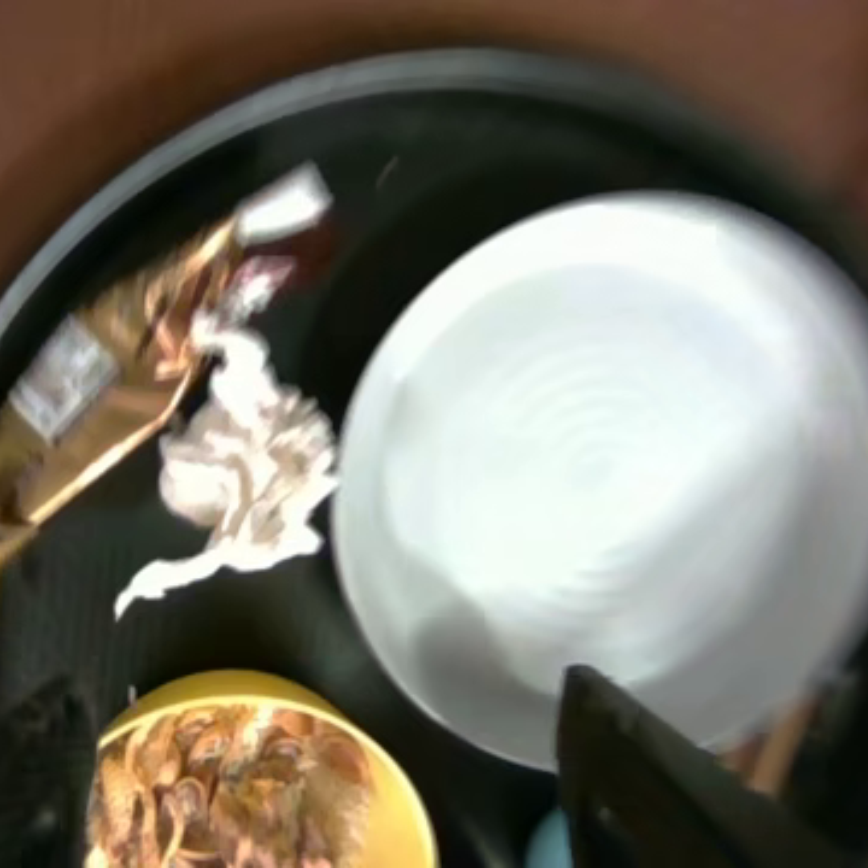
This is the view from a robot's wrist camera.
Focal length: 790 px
Q1. How far ahead of the fingertips, in the direction they point, is the white tissue @ (247,471) (inches)?
A1. 4.9

Q2. How far away is the pale green plate @ (620,471) from the hand's fingertips (inches)?
A2. 7.9

Q3. Where does the white tissue @ (247,471) sit, left or right, with respect to the gripper?
A3. left

Q4. Hey, is the hand aimed at the gold-brown wrapper @ (85,415) to within about 1.6in? Answer yes or no.
A4. no

